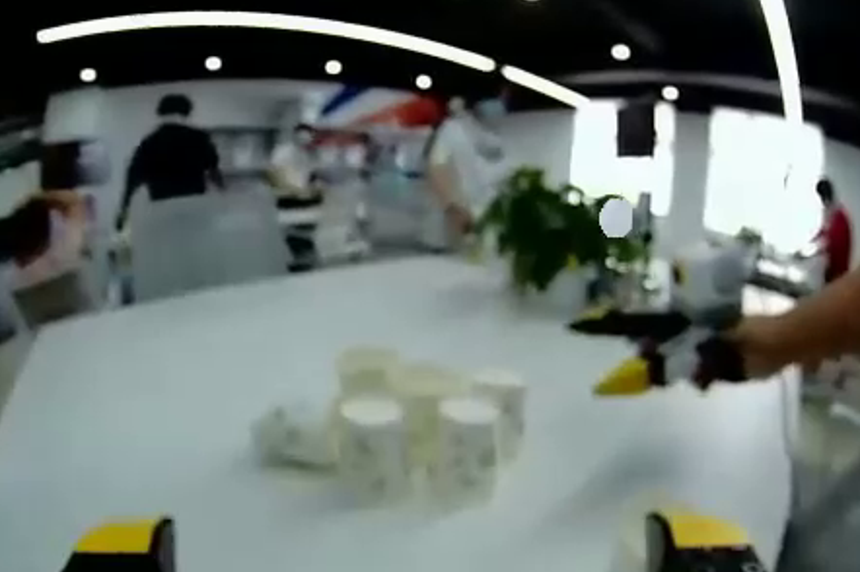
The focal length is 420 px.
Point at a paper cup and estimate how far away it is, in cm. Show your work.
Location: (372, 460)
Edge pixels: (339, 447), (405, 447)
Apparent size = 405 − 339 = 66 px
True size ≈ 5.4 cm
Distance = focal length × true size / apparent size = 420 × 5.4 / 66 = 34.4 cm
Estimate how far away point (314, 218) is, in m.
2.880
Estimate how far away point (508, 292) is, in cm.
100.5
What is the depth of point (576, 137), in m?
4.778
